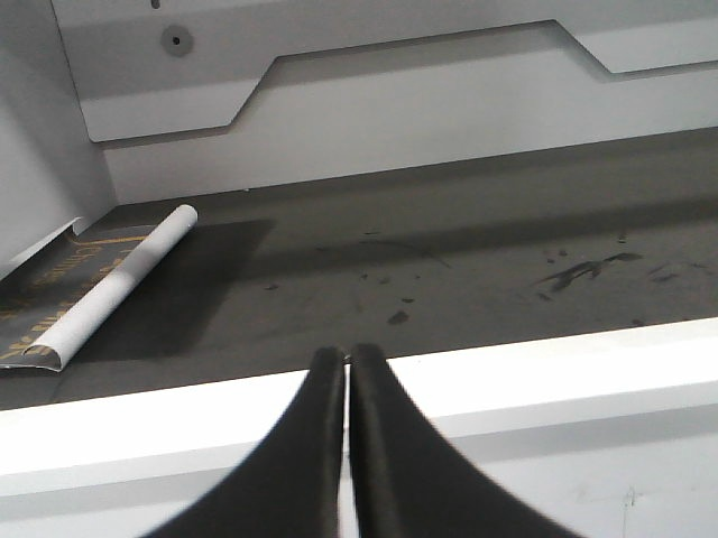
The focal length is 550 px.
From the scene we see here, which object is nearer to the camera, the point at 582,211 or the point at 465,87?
the point at 582,211

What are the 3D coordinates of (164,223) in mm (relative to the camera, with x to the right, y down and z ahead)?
(-255, -33, 783)

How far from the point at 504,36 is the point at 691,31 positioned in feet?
1.131

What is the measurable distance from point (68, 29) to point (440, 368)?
929 mm

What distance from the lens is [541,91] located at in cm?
106.5

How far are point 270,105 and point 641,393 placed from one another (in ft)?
2.796

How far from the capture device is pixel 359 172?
3.645 feet

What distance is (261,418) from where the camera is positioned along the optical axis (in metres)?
0.370

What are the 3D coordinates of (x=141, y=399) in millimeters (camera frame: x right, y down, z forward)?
(-146, 110, 401)

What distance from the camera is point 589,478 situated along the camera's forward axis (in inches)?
15.38

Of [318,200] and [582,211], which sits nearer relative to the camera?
[582,211]

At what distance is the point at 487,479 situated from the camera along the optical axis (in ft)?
0.227

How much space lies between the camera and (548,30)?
1020mm

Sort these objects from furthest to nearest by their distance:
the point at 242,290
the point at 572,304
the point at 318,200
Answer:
the point at 318,200
the point at 242,290
the point at 572,304

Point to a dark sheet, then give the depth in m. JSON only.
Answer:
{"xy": [45, 296], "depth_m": 0.673}

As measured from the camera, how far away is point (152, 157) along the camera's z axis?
1.086 m

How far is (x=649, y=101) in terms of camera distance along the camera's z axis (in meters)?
1.080

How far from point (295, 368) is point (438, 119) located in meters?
0.747
